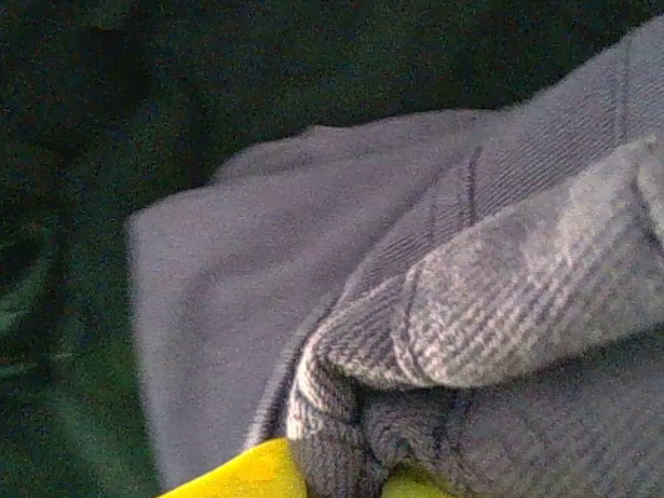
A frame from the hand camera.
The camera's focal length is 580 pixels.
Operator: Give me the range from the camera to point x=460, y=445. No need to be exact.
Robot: About 7 cm
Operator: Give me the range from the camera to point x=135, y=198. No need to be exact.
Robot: About 26 cm
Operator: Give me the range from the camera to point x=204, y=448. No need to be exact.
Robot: About 20 cm
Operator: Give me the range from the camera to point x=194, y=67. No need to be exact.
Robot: About 25 cm
